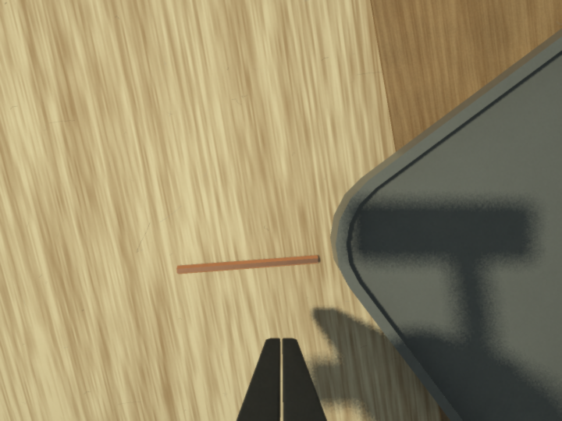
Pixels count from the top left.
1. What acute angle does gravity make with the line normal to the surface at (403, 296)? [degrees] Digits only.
0
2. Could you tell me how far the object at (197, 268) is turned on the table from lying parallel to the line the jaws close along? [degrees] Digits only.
4
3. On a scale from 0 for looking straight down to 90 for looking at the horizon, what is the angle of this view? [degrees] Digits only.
9
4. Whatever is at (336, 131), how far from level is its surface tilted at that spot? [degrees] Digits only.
0
